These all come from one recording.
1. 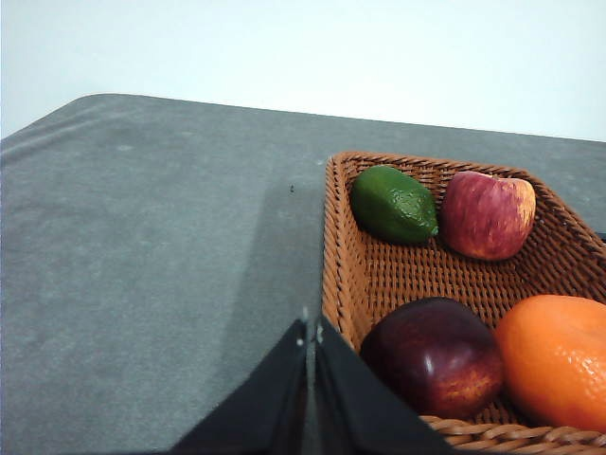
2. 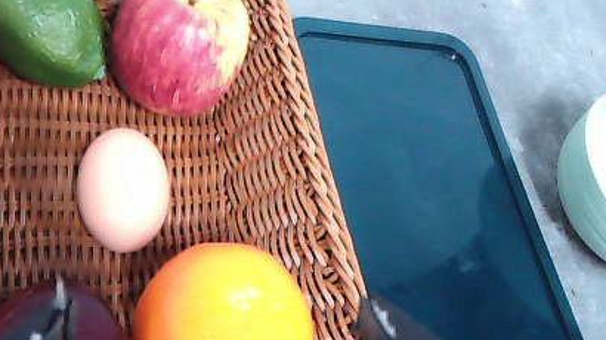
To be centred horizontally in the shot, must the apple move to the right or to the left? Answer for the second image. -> right
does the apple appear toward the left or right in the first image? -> right
